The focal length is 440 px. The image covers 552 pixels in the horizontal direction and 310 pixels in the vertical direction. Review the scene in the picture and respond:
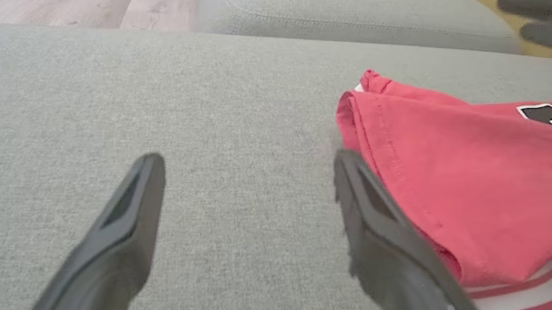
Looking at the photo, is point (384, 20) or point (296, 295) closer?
point (296, 295)

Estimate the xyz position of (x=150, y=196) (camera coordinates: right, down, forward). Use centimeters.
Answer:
(-2.7, 0.9, 9.2)

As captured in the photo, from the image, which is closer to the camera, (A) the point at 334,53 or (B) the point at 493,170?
(B) the point at 493,170

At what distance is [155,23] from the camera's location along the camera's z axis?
1448 millimetres

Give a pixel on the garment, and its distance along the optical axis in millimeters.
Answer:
[506,189], 252 millimeters

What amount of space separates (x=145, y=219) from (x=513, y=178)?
238 mm

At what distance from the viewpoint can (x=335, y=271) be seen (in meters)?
0.23

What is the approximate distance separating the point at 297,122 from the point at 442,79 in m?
0.18

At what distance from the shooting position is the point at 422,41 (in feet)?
2.42

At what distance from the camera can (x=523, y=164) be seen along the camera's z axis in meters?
0.28

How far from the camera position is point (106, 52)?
39.6cm

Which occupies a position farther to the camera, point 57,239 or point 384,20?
point 384,20

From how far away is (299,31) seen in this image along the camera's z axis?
27.04 inches

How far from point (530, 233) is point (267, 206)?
0.445 feet

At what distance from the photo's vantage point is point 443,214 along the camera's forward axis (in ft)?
0.80

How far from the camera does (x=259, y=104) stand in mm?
345

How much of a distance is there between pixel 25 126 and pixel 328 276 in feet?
0.73

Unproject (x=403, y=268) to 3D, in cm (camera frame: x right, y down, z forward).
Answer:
(2.1, 1.9, 7.5)
